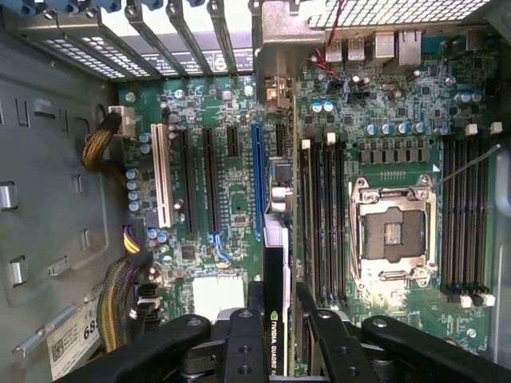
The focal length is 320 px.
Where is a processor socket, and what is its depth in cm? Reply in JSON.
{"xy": [393, 219], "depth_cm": 27.5}
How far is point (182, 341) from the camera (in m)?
0.10
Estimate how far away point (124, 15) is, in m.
0.15
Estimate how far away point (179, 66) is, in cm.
23.5
